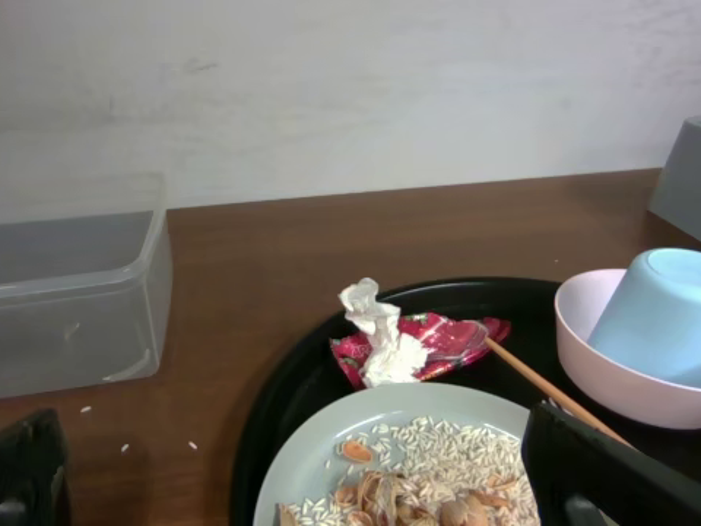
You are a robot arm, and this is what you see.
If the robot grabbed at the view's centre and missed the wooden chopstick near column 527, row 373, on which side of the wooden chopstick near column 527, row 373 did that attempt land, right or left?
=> left
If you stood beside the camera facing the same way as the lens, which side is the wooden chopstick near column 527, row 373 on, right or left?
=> right
